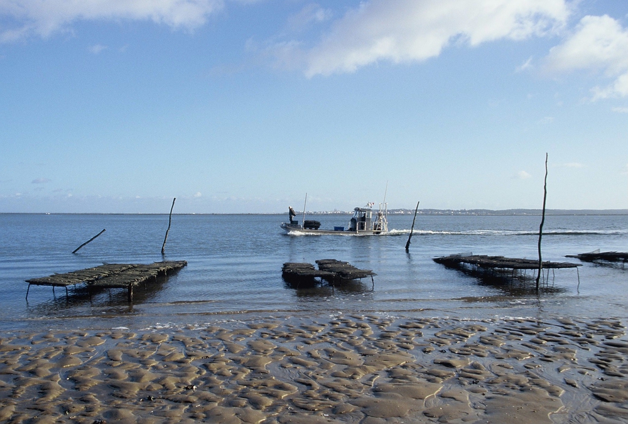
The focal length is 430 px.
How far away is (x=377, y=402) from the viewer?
24.4 feet

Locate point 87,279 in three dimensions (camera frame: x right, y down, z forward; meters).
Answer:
(-9.48, 2.84, 17.95)

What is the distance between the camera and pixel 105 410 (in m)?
7.10

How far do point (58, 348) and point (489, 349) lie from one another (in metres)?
10.6

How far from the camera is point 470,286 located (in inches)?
824

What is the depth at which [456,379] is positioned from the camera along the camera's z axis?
28.1 ft

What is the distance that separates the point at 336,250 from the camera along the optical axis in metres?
43.0

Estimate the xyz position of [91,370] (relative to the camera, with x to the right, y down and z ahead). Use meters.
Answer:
(-4.67, 3.32, 8.99)

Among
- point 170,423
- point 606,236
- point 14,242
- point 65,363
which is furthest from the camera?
point 606,236

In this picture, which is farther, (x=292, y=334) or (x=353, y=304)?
(x=353, y=304)

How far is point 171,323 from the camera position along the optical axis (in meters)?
13.4

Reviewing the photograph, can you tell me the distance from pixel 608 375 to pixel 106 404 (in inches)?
380

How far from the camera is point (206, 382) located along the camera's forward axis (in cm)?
835

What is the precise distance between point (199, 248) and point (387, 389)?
36812mm

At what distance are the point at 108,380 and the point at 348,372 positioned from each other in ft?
15.7

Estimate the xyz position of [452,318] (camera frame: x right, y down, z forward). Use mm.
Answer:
(4537, 3477, 14039)

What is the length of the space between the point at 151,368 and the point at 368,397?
467 centimetres

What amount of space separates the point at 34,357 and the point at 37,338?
6.68 feet

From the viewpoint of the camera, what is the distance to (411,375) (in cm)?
871

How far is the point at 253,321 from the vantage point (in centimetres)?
1354

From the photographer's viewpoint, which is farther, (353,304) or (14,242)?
(14,242)

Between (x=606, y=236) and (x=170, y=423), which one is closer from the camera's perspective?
(x=170, y=423)

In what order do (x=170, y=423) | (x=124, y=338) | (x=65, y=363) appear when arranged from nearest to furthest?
(x=170, y=423)
(x=65, y=363)
(x=124, y=338)
